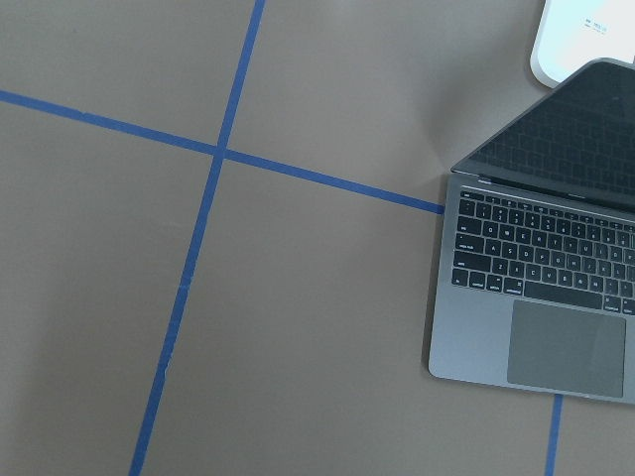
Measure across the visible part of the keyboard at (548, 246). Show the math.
Real span: about 10.7 cm
Opposite edges: (540, 299), (555, 205)
Span in the image = sqrt((555 - 540)^2 + (299 - 205)^2) = 95 px
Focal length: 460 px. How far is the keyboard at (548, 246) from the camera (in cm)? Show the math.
Depth = focal length * real span / span in the image = 460 * 10.7 / 95 = 51.8 cm
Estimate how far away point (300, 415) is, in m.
0.440
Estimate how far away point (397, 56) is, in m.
0.509
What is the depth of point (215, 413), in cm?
42.8
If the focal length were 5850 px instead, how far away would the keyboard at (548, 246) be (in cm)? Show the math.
Depth = focal length * real span / span in the image = 5850 * 10.7 / 95 = 658.9 cm
